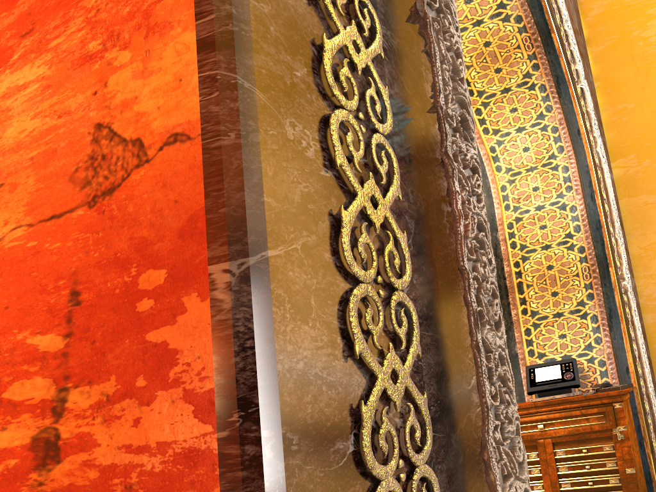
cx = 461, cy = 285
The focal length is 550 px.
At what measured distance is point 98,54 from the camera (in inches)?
36.0

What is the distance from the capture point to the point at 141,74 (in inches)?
33.9

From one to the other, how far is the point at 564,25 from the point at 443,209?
3.67 meters

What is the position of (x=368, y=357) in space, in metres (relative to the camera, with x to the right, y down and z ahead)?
(-0.16, 0.13, 0.94)

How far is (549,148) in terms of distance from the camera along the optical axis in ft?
16.7

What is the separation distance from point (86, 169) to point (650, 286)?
254 inches

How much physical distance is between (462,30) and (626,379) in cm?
326

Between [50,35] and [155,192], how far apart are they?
451mm

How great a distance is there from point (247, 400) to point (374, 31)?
93 cm

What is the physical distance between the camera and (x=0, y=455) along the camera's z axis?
89cm

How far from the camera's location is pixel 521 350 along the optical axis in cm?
506

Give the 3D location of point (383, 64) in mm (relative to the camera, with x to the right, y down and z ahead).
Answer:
(-187, -516, 1276)

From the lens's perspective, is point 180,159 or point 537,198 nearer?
point 180,159

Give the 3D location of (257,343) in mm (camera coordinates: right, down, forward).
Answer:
(-271, 79, 737)

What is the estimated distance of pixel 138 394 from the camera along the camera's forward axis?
30.5 inches

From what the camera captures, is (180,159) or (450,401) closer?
(180,159)

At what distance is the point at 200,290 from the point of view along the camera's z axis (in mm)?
751

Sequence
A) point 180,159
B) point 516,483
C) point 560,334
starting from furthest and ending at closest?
point 560,334, point 516,483, point 180,159

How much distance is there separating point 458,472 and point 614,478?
3.43 m

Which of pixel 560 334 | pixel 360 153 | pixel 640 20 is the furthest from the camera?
pixel 640 20

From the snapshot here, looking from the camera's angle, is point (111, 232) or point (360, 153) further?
point (360, 153)

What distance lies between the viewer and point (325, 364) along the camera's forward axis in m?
0.85

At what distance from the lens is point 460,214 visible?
1248mm
